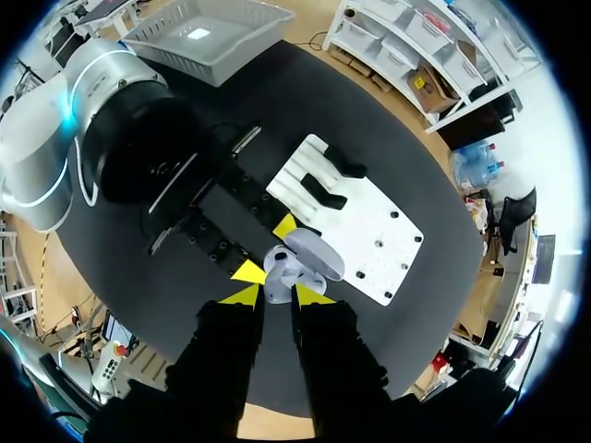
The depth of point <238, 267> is 132 millimeters.
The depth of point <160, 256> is 254 millimeters.
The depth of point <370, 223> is 298 millimeters.
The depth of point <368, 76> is 1215 millimeters.
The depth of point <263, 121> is 292 millimeters.
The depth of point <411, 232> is 310 millimeters.
